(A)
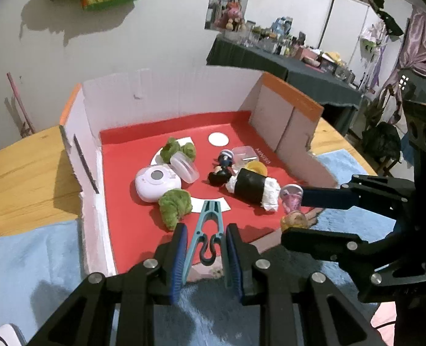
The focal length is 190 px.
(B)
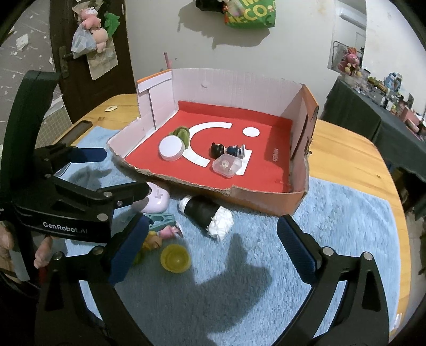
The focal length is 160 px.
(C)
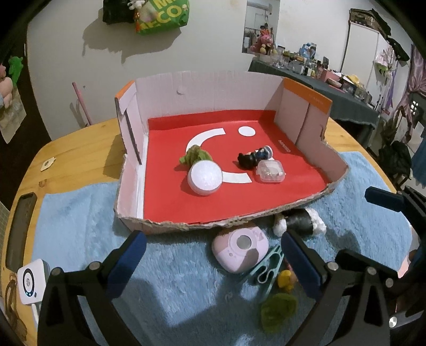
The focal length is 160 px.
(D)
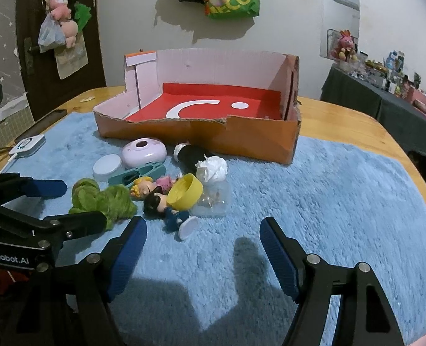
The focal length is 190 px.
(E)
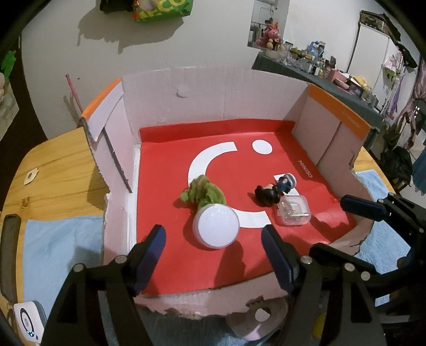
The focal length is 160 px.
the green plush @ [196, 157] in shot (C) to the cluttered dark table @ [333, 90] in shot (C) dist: 111.0 cm
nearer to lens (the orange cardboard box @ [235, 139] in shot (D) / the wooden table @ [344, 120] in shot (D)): the orange cardboard box
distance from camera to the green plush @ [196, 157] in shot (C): 20.2 cm
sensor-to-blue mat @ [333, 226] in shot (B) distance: 16.2 cm
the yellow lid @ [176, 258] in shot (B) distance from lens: 14.3 cm
